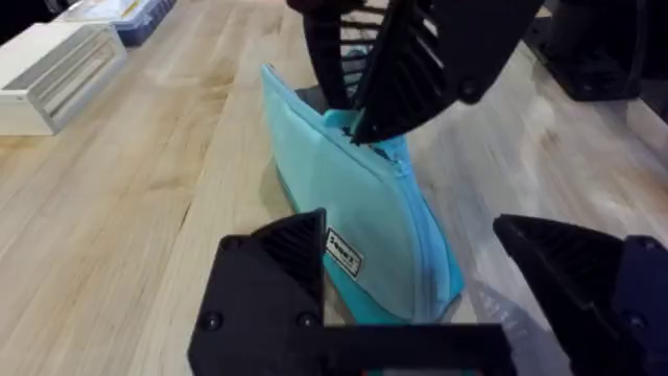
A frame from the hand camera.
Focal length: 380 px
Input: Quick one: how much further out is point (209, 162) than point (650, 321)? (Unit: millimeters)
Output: 241mm.
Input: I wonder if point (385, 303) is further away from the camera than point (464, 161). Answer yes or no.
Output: No.
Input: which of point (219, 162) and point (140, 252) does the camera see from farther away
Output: Point (219, 162).
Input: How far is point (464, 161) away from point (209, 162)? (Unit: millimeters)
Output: 243mm.
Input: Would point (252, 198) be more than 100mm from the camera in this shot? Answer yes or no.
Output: Yes.
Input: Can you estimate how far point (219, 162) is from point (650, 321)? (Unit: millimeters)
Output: 333mm.
